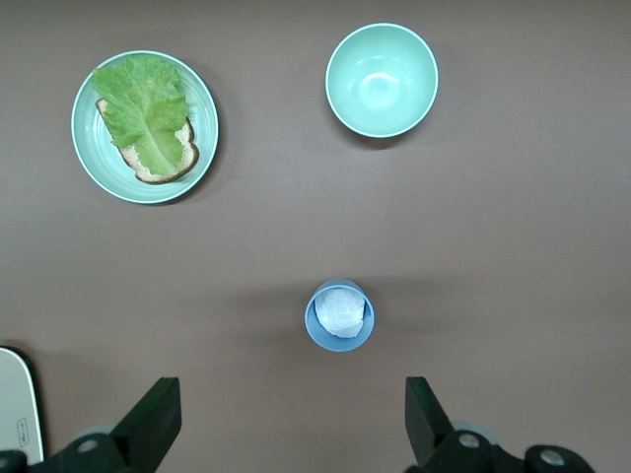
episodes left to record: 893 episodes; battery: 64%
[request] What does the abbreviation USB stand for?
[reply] Universal Serial Bus.
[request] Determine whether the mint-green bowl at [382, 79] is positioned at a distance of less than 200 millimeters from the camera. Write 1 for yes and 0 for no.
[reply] 0
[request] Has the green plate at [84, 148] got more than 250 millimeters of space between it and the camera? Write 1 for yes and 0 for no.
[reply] 1
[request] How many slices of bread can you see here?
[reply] I can see one slice of bread.
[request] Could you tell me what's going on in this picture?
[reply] Seen from above, a plain grey-brown surface holds a plate of bread topped with lettuce, an empty mint-green bowl and a small blue cup with something white in it, with dark gripper parts along the bottom edge.
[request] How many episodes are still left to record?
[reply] There are 893 episodes left to record.
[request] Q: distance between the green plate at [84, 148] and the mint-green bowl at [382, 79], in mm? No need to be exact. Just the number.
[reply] 412
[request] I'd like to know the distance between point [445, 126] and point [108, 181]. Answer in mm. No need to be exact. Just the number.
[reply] 465
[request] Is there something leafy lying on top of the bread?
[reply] Yes, a lettuce leaf.
